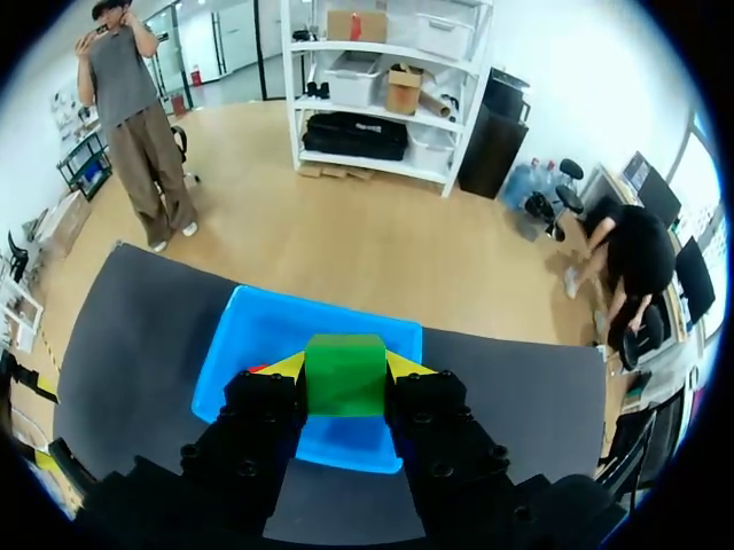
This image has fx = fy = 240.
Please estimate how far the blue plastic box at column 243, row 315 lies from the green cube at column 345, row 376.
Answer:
About 23.1 cm apart.
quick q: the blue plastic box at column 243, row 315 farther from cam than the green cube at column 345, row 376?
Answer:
yes
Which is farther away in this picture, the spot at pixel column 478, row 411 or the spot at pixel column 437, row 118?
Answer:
The spot at pixel column 437, row 118 sits farther back.
